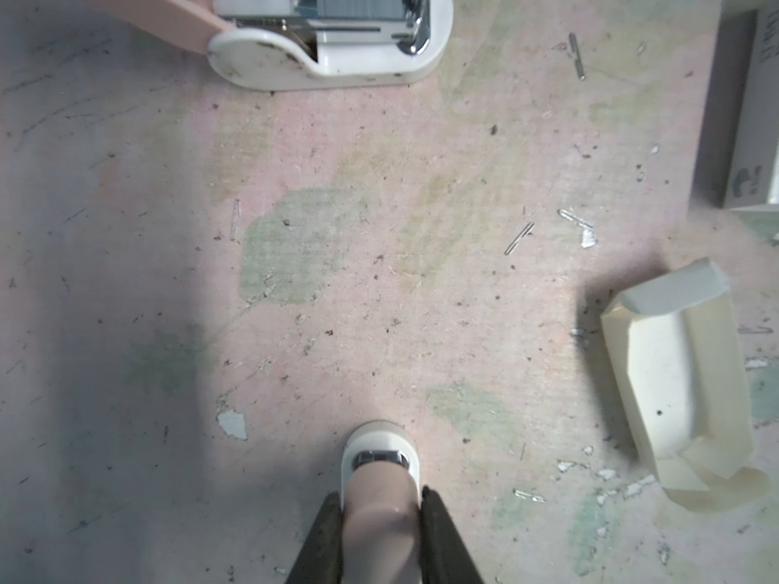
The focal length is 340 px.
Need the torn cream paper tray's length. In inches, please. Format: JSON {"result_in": 2.8}
